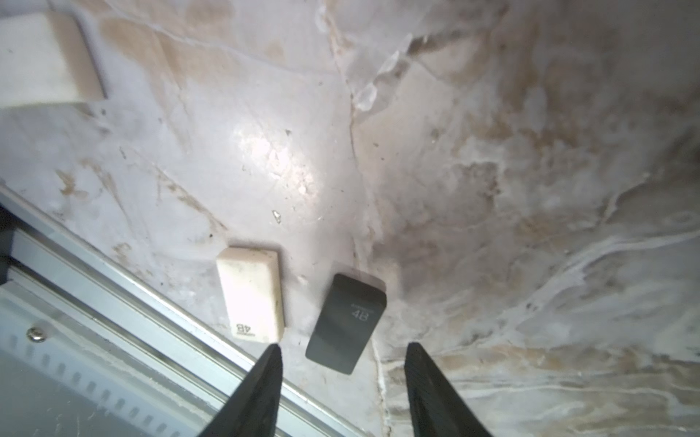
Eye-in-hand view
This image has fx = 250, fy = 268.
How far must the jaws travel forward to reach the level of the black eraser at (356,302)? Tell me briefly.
Approx. 16 mm.
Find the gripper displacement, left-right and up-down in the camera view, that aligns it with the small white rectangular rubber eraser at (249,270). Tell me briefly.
41 mm left and 22 mm up, roughly.
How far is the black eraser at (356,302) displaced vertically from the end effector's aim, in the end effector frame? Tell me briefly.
Should be 11 mm up.
